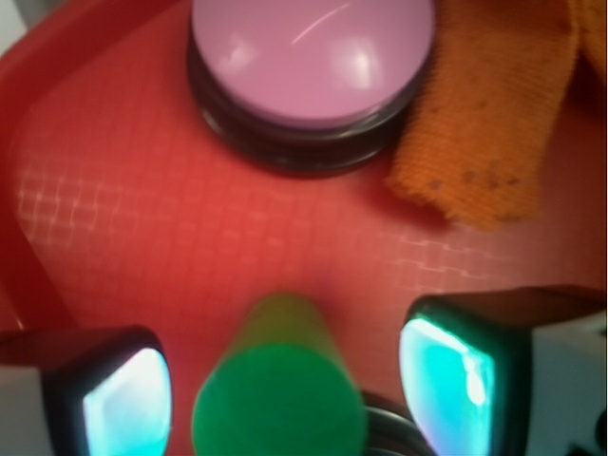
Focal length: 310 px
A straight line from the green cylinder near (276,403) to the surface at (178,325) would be 6.7 centimetres long.
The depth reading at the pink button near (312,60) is 8.2 centimetres.
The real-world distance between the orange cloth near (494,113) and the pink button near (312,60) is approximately 5.5 centimetres.
